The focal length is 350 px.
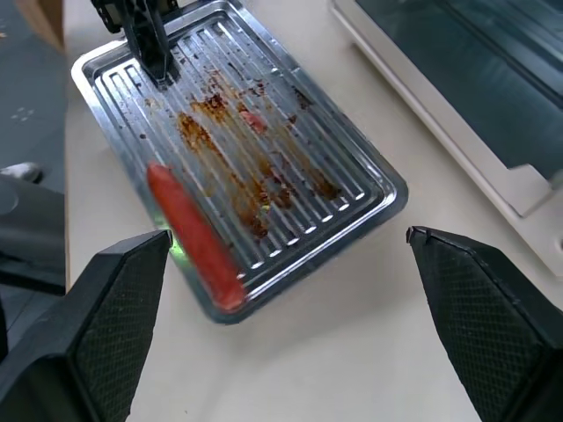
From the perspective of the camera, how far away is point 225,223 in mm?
217

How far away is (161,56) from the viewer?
26.0cm

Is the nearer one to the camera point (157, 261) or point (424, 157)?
point (157, 261)

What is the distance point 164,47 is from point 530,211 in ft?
0.89

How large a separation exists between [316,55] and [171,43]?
0.13 meters

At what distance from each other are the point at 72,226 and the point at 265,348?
14.9 cm

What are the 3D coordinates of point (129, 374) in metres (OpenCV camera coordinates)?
(-0.031, 0.034, 0.072)

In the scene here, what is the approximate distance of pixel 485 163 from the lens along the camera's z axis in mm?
215

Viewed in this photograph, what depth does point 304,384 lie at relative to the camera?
183 millimetres

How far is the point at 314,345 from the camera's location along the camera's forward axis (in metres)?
0.19

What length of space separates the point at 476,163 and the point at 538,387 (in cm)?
19.0

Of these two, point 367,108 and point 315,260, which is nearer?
point 315,260

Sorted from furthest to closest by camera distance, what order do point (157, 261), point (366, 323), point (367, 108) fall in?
point (367, 108)
point (366, 323)
point (157, 261)

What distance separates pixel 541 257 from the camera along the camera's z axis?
0.21m

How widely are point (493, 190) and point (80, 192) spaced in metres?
0.27

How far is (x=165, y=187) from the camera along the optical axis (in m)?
0.21

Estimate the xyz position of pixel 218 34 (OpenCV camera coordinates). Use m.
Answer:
(-0.049, -0.147, 0.287)

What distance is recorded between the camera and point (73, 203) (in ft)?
0.77

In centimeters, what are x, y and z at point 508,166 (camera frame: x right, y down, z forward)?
(14.0, -2.7, 20.8)

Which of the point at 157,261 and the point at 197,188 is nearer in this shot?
the point at 157,261

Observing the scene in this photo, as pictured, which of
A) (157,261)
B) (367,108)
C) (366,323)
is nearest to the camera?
(157,261)

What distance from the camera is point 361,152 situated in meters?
0.23

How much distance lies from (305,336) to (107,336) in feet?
0.49
